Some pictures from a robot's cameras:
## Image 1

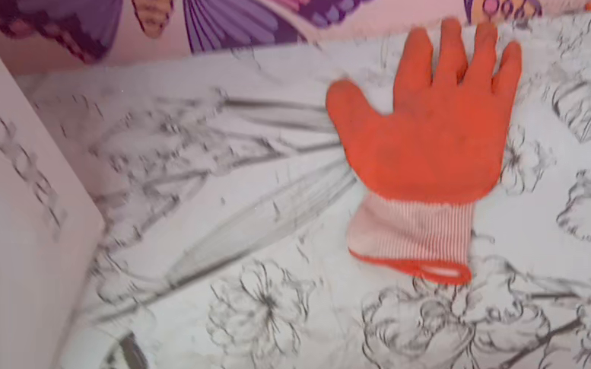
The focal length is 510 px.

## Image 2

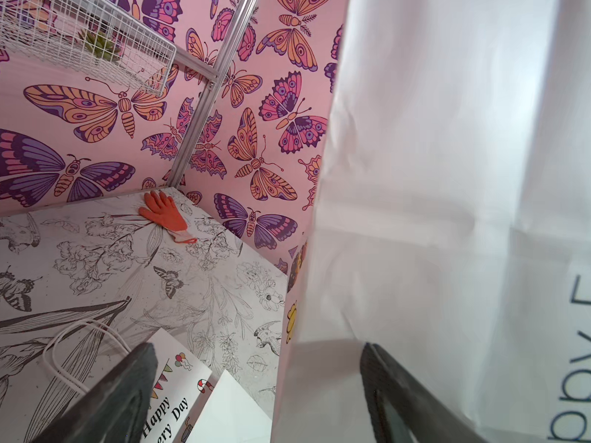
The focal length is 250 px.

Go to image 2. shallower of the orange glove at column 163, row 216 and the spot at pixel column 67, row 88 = The spot at pixel column 67, row 88.
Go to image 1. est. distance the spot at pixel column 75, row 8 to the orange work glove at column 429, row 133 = 313mm.
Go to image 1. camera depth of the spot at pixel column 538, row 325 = 230mm.
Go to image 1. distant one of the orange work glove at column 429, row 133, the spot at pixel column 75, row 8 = The spot at pixel column 75, row 8.
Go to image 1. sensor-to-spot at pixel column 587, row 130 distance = 317mm.
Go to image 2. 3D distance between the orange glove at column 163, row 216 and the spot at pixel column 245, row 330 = 391mm.
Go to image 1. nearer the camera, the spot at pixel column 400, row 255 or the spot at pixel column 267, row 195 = The spot at pixel column 400, row 255.
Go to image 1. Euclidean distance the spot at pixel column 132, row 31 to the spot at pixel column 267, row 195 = 227mm.
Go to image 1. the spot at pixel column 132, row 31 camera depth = 478mm.
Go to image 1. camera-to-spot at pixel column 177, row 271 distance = 297mm.
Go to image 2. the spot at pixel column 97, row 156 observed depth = 555mm.
